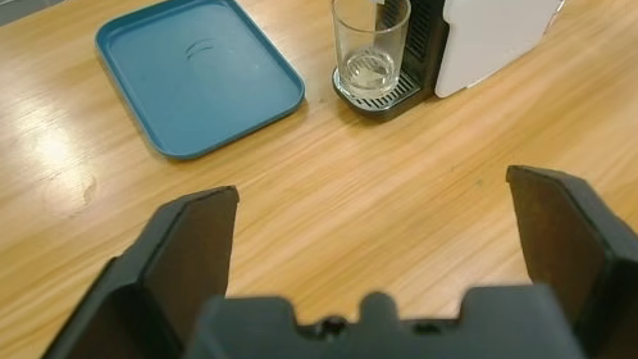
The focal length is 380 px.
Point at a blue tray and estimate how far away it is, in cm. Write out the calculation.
Pixel: (200, 76)
Opposite edges: (128, 103), (264, 34)
Size in the image = sqrt((264 - 128)^2 + (103 - 34)^2) = 153 px
Real size ≈ 17.3 cm
Distance from the camera = focal length * real size / size in the image = 380 * 17.3 / 153 = 43.0 cm
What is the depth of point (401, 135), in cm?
41.4
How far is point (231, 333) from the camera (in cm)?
5.5
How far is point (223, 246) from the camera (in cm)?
11.2
